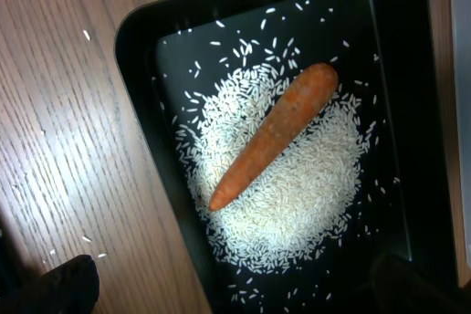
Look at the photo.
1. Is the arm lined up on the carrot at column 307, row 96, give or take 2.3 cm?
No
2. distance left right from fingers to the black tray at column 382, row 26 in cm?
Right: 10.8 cm
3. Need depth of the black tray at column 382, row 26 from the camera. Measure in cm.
21.1 cm
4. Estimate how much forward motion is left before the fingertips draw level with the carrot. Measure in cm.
12.2 cm
